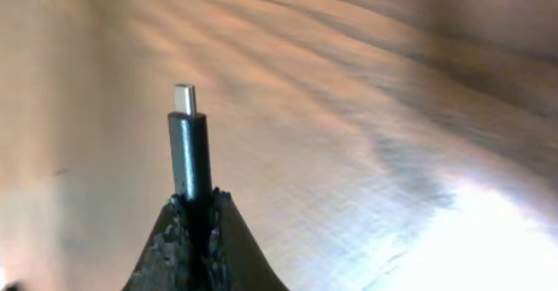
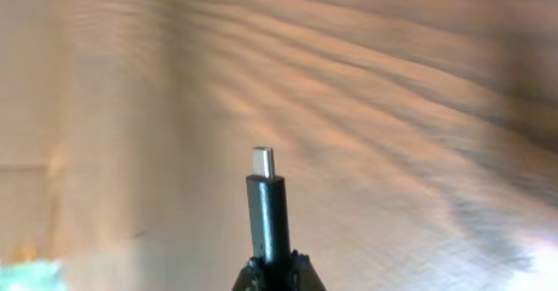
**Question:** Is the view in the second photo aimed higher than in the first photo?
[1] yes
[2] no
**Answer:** 1

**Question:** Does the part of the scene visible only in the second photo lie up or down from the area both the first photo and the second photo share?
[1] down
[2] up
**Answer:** 2

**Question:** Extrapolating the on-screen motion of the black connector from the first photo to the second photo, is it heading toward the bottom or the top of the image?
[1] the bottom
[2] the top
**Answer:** 1

